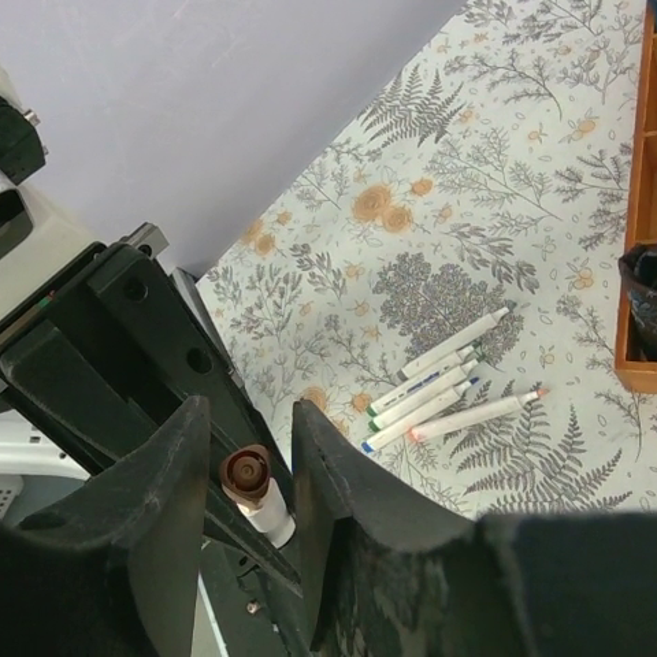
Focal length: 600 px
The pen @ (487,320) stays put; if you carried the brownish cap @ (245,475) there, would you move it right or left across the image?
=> right
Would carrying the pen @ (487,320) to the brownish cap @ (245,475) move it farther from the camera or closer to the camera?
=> closer
